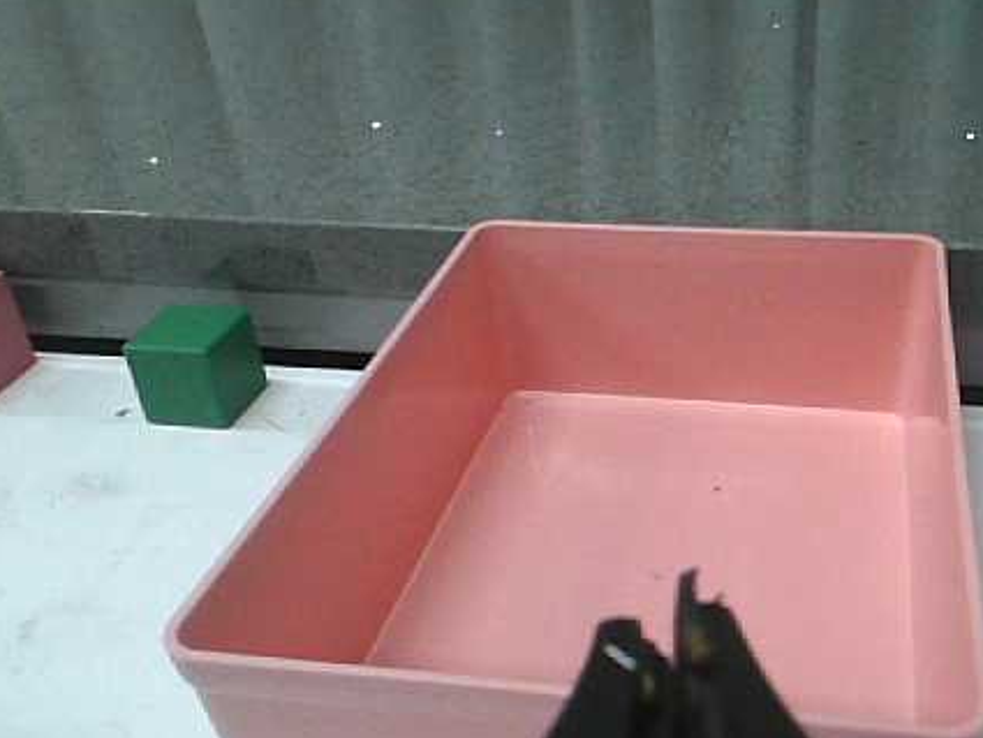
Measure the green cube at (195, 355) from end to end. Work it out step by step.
Physical span ≈ 6.5 cm
Endpoints: (195, 306), (195, 424)
Span in pixels = 424 - 306 = 118 px
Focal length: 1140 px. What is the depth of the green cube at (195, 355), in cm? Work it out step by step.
Depth = focal length * physical span / span in pixels = 1140 * 6.5 / 118 = 62.8 cm
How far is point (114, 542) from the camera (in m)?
0.542
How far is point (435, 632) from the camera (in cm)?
47.3
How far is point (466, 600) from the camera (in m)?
0.489
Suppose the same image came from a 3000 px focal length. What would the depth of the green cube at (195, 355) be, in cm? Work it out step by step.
Depth = focal length * physical span / span in pixels = 3000 * 6.5 / 118 = 165.3 cm
